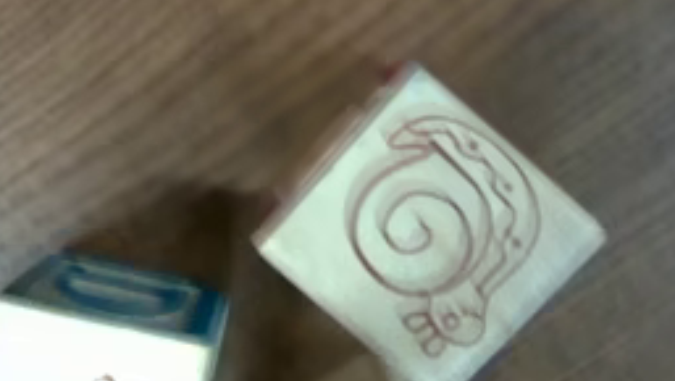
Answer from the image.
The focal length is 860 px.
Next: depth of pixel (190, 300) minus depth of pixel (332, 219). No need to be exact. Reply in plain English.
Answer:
Measured from the camera, pixel (190, 300) sits behind pixel (332, 219) by 20 mm.
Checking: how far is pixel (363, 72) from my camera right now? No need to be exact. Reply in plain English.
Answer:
Along the camera's viewing axis, pixel (363, 72) is 132 mm out.
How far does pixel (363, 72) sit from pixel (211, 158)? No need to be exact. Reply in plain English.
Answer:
Going straight from pixel (211, 158) to pixel (363, 72) covers 27 mm.
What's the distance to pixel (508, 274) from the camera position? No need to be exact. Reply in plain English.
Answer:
From the viewpoint of this photo, pixel (508, 274) is 106 mm away.
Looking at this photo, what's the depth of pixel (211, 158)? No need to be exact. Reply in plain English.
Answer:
The z-distance from the camera to pixel (211, 158) is 133 mm.
